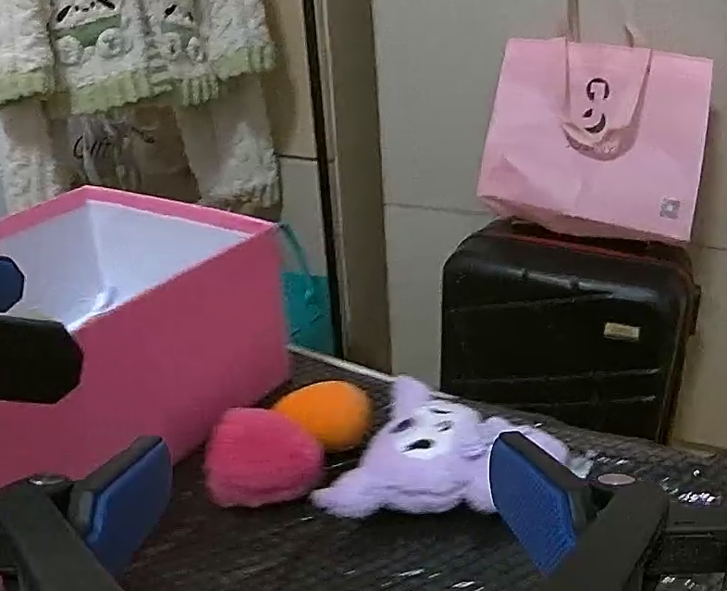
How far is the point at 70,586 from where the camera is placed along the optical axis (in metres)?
0.06

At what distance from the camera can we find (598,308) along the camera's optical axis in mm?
873

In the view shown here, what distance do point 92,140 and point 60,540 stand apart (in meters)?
1.68

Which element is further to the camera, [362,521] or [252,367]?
[252,367]

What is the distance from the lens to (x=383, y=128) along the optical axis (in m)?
1.17

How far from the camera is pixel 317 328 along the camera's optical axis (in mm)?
1246

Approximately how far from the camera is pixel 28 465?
288mm

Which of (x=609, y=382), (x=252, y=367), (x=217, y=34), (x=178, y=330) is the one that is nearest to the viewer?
(x=178, y=330)

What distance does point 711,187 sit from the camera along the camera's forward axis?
945 mm

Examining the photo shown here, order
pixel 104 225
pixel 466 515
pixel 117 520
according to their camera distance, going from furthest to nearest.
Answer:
pixel 104 225 → pixel 466 515 → pixel 117 520

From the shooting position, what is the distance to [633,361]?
2.863ft

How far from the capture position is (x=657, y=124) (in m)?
0.84

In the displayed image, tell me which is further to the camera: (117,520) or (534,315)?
(534,315)

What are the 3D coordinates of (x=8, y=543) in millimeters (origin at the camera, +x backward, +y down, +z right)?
(-76, 32, -45)

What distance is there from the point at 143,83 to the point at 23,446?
93.2 cm

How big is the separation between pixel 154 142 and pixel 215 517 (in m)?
1.34

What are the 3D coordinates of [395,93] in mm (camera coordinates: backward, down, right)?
(-1136, -342, 56)

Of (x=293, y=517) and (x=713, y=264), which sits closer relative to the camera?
(x=293, y=517)

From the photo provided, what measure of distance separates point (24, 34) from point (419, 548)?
97.7 centimetres

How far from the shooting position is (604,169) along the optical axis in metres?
0.89

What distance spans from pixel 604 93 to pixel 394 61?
1.243 ft

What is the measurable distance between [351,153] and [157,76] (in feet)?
1.46

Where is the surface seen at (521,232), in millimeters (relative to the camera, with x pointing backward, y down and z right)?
(-1011, -93, 236)
